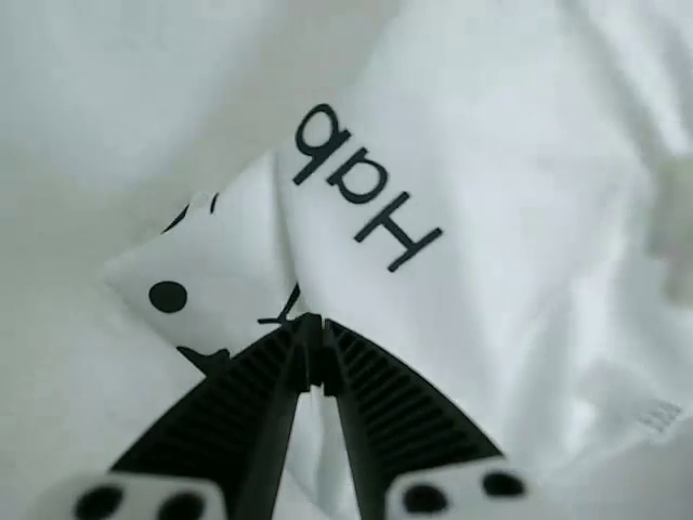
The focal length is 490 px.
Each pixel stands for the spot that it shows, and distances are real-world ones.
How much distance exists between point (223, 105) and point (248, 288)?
0.207 ft

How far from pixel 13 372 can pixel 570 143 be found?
0.224 meters

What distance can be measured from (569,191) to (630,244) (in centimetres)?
3.2

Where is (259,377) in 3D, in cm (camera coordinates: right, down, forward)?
(-1.9, 2.6, 10.6)

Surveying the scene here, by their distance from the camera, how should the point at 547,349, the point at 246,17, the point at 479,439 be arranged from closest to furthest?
1. the point at 479,439
2. the point at 246,17
3. the point at 547,349

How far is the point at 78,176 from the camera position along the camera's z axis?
0.557 ft

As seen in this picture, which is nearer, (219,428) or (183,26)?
(219,428)

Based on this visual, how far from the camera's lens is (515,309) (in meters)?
0.177

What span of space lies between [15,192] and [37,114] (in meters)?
0.029

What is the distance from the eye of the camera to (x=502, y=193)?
166mm

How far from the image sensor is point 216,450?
8.6 cm

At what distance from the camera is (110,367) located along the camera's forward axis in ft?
0.631

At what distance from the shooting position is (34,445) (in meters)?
0.204

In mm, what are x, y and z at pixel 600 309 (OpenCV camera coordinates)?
(95, 19, 184)

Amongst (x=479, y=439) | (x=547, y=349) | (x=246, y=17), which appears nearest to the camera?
(x=479, y=439)

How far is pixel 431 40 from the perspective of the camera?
0.154m

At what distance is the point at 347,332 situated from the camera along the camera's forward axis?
0.123 m

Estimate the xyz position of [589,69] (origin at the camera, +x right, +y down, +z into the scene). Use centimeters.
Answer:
(7.8, -6.1, 15.8)

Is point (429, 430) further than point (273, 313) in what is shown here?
No

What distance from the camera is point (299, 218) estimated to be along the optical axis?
0.164 metres

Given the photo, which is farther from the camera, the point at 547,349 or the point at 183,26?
the point at 547,349

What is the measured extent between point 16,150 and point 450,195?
148 mm

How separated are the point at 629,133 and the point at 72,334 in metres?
0.213
